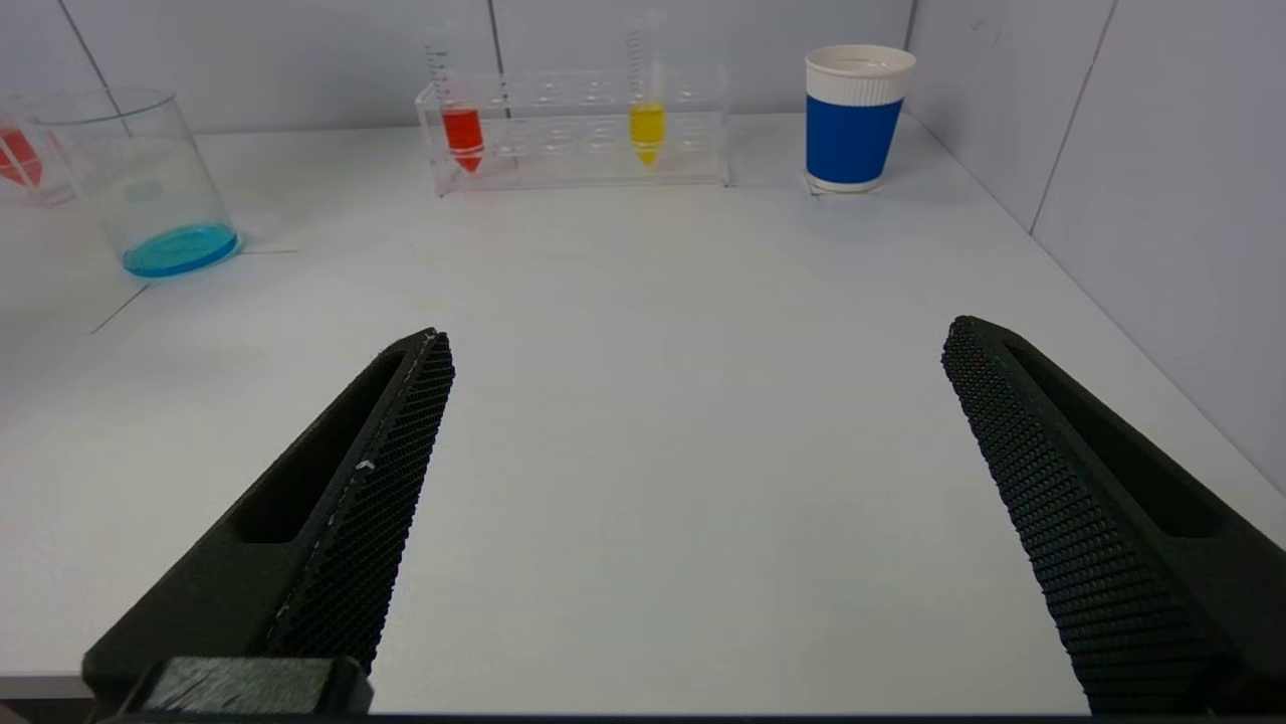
From this vantage point, how far off is the blue-and-white cup? Report lengths in cm. Answer in a sentence. It's roughly 44.3 centimeters from the lens.
How long is the blue-and-white cup, measured along its longest visible side? Report lengths in cm. Answer in a sentence. That's around 10.9 centimeters.
Quick check: width of the blue-and-white cup? Report lengths in cm. Answer in a sentence. I'd say 6.3 centimeters.
